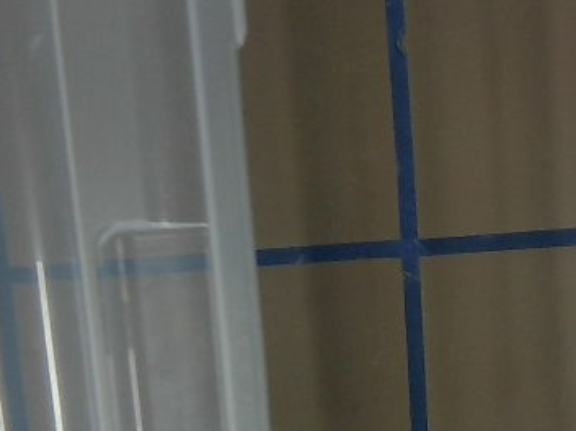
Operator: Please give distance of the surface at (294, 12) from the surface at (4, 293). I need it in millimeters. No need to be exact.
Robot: 234
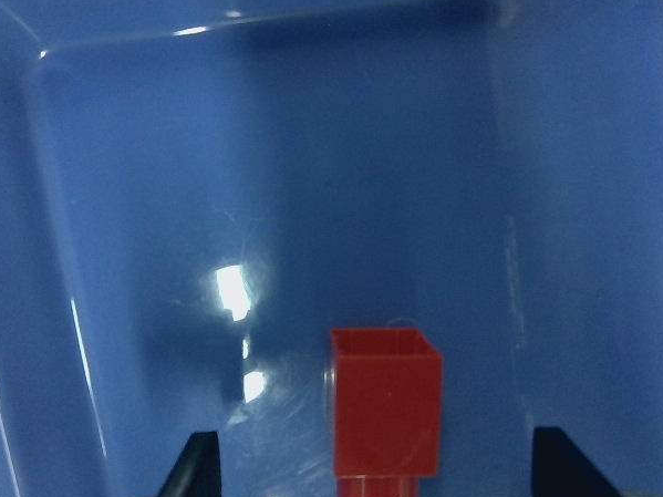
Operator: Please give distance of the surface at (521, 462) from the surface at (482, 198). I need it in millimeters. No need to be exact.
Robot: 93
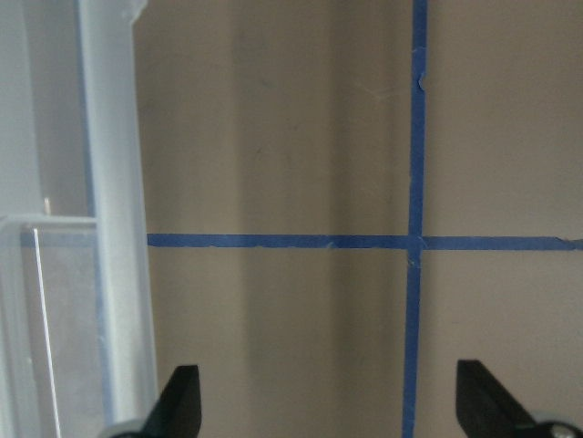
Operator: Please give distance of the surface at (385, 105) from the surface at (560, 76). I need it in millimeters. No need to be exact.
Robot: 121
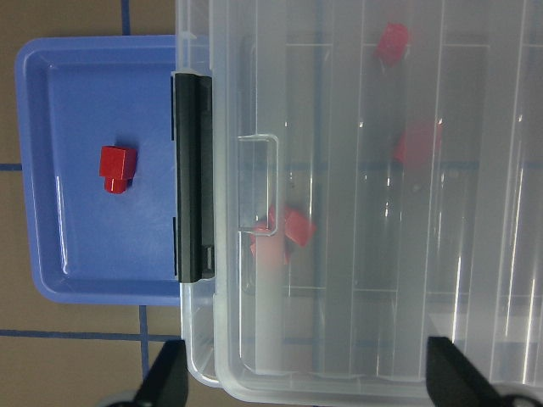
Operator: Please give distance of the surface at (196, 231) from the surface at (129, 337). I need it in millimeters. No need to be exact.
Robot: 351
